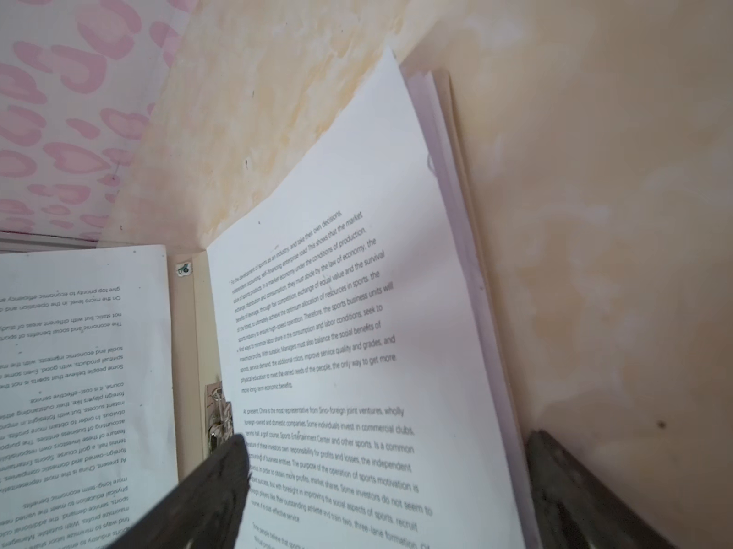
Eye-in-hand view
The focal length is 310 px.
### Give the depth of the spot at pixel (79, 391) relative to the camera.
241 millimetres

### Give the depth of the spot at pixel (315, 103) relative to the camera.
177 millimetres

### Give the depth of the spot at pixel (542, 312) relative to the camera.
92 millimetres

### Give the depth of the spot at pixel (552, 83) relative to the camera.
93 millimetres

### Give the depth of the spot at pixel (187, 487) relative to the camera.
74 millimetres

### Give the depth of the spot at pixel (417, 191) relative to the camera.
120 millimetres

